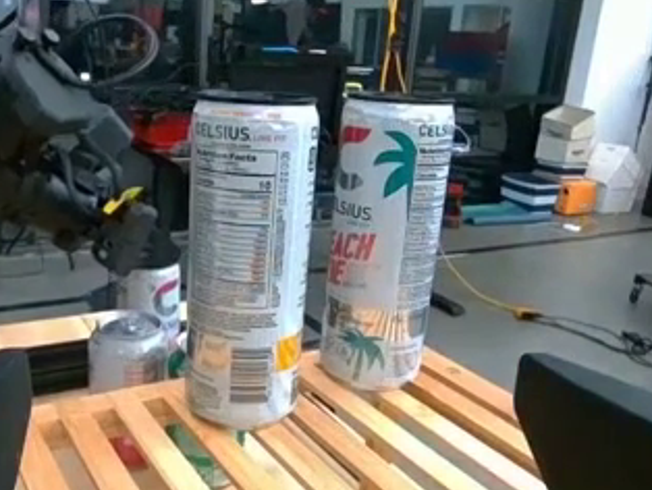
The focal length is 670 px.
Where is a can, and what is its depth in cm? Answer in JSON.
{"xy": [252, 127], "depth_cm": 28.1}
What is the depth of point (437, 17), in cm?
441.7
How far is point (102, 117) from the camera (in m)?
0.498
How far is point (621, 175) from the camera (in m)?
4.858
